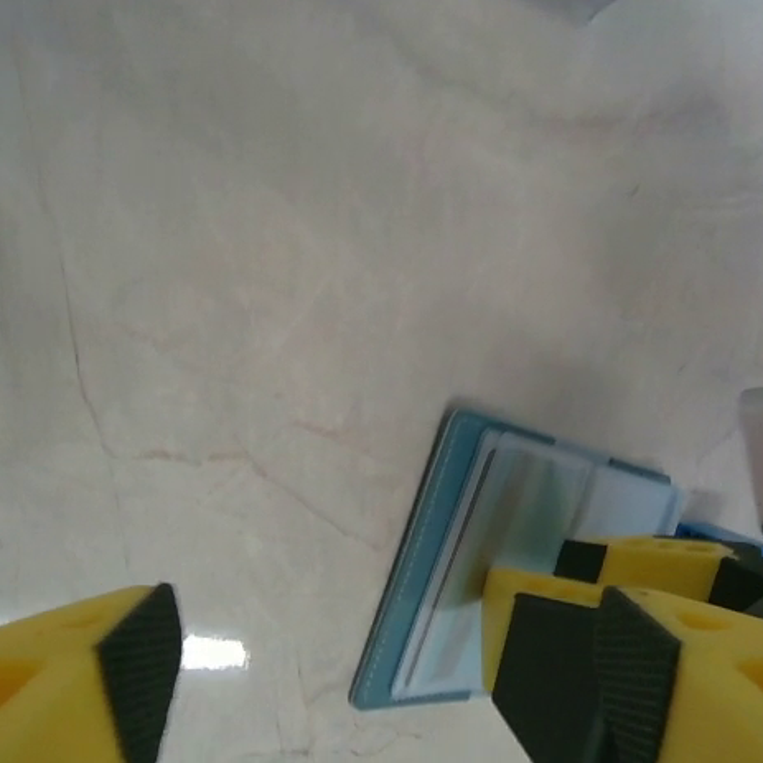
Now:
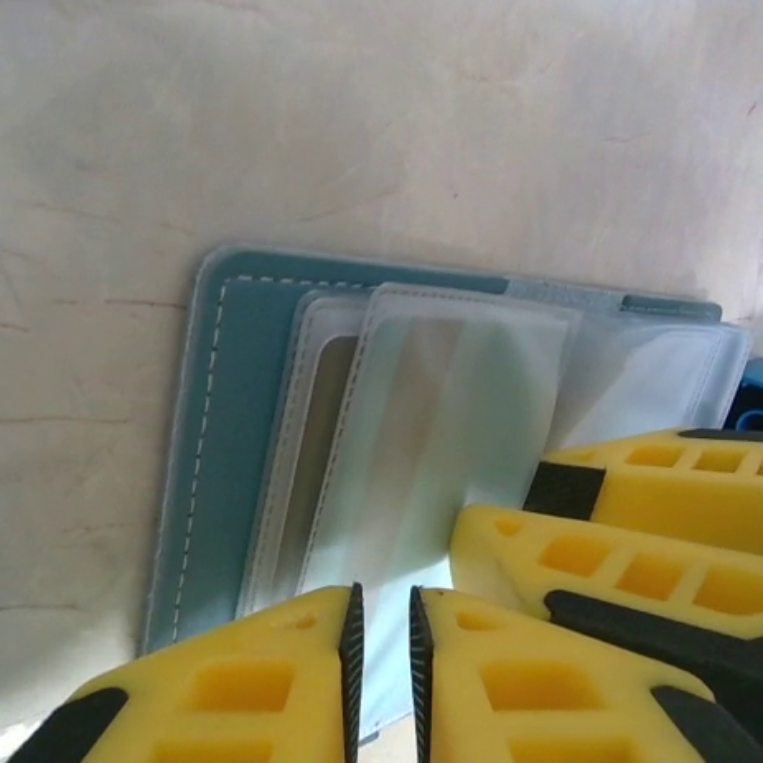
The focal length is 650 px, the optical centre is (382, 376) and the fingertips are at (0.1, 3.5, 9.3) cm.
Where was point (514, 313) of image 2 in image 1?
[559, 456]
